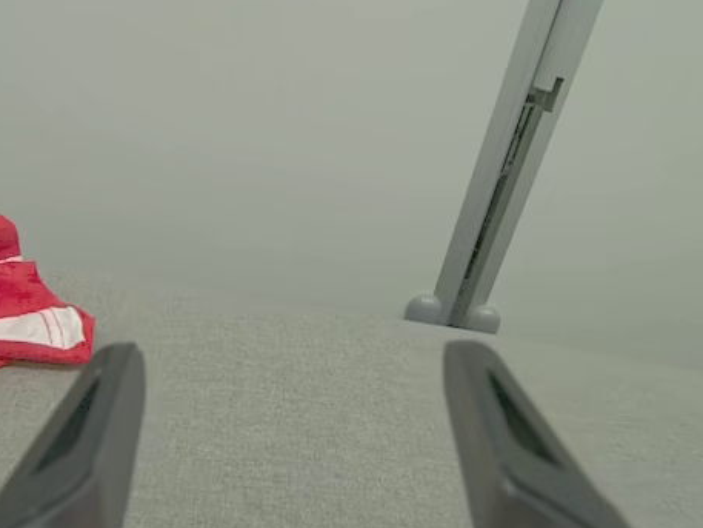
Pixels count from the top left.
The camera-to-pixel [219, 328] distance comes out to 43.5 centimetres.
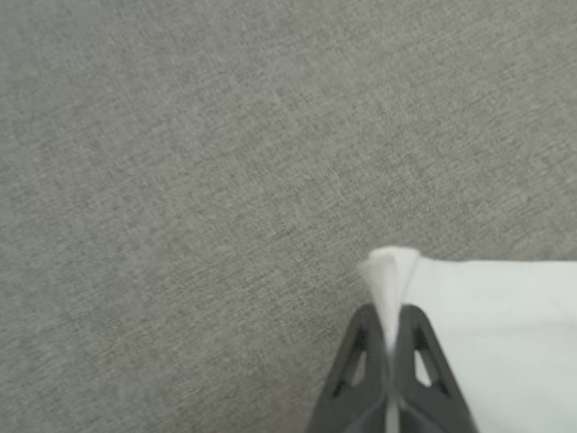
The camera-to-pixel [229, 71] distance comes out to 17.8 centimetres.
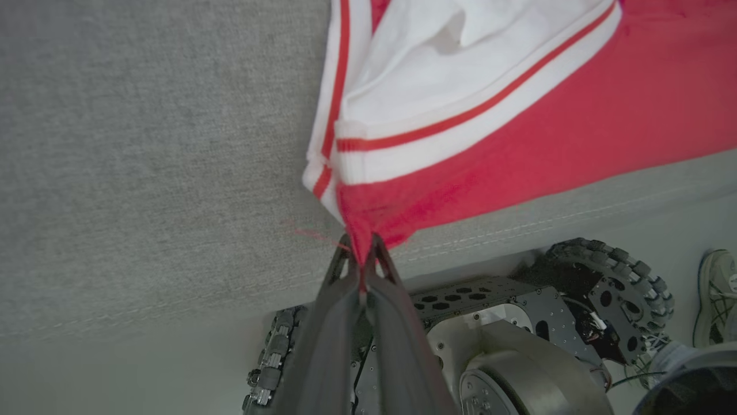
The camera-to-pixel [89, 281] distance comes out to 12.3 centimetres.
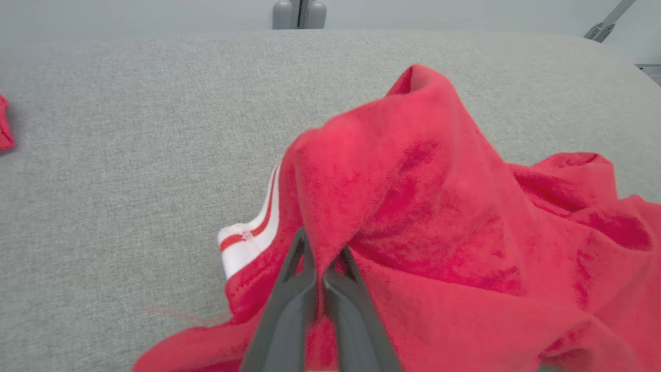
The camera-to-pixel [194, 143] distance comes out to 20.9 centimetres.
